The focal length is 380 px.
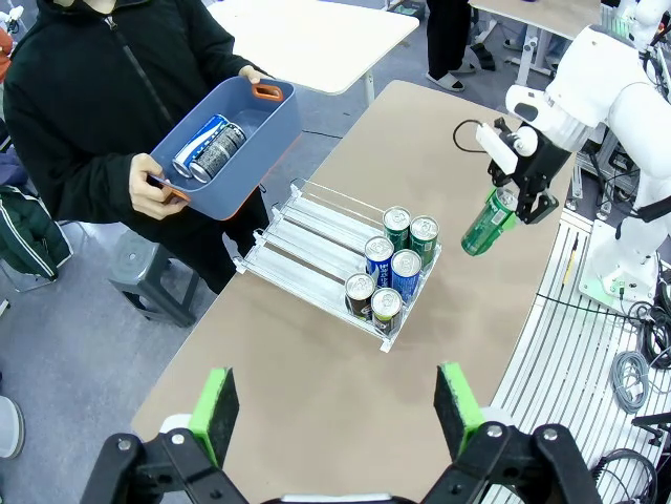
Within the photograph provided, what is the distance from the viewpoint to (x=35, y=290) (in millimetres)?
1986

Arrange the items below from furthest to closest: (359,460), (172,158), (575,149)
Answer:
(172,158) → (359,460) → (575,149)

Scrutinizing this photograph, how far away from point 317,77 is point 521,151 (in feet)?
2.927

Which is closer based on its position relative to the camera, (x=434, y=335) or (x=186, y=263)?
(x=434, y=335)

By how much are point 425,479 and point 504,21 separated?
11.992 ft

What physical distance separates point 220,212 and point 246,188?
0.064 meters

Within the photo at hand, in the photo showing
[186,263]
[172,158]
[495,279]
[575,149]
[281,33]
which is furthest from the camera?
[281,33]

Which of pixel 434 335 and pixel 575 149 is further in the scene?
pixel 434 335

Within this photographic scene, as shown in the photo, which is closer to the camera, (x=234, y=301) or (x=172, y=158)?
(x=172, y=158)

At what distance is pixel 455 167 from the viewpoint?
2.923 ft

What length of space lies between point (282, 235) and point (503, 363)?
546 millimetres

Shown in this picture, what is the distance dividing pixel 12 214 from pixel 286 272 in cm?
177.3

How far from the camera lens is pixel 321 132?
7.459 ft

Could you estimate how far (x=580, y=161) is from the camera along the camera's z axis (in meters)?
1.761

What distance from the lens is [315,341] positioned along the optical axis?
72.8cm

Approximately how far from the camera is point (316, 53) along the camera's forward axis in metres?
1.232

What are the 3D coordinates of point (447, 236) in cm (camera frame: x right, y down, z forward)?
(24.1, -3.8, 80.3)

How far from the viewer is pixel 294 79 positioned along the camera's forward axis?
3.815 ft

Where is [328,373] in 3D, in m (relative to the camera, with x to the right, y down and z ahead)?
(-0.017, 0.227, 0.695)

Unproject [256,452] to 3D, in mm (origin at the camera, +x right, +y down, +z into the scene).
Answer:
(-153, 373, 634)

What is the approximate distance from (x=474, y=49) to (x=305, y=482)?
117.14 inches

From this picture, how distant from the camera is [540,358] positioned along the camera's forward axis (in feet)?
2.532

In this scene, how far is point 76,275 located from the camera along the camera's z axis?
1.994 m
